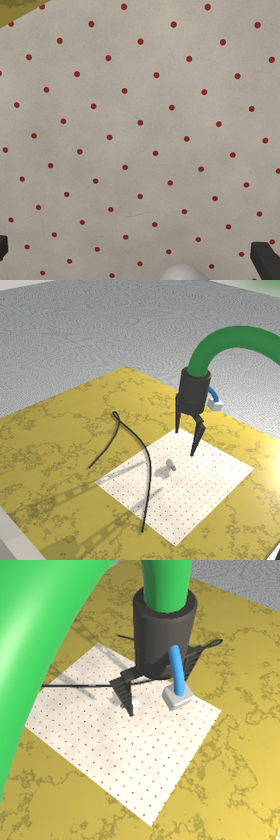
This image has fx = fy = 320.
(1) Find the distance between the spot at (102,145) and the camera. (Unit: millimeters)
Solution: 176
(2) Find the distance between the spot at (100,275) and the camera. (Unit: millimeters)
Solution: 192
(3) Find the distance between the spot at (255,170) and the camera. (Unit: millimeters)
Solution: 171
(4) Find the distance between the spot at (95,136) and the camera. (Unit: millimeters)
Solution: 176
